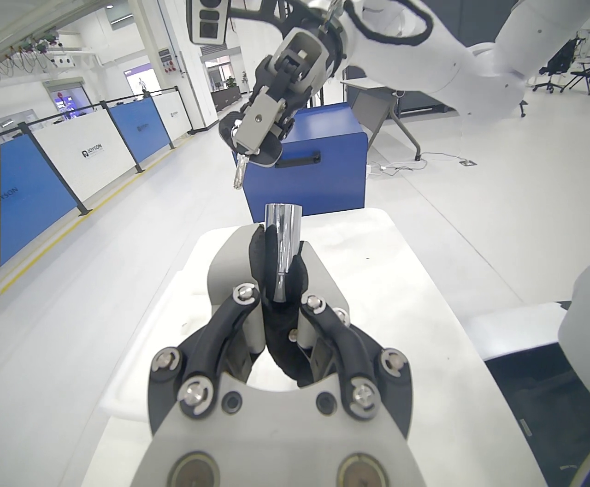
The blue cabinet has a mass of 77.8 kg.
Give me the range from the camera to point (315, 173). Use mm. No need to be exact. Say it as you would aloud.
Six hundred eighty-three millimetres

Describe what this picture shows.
A robot gripper holds a shiny metal piece over a white surface while another robot arm hangs nearby in a bright, white-floored room.

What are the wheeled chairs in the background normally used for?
Sitting at a desk

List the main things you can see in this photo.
Robot grippers, metal cylinder, white table, blue cabinet, barrier panels, office chairs

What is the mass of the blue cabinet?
77.8 kg

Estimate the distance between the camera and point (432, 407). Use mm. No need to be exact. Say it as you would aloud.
Two hundred eighty-one millimetres

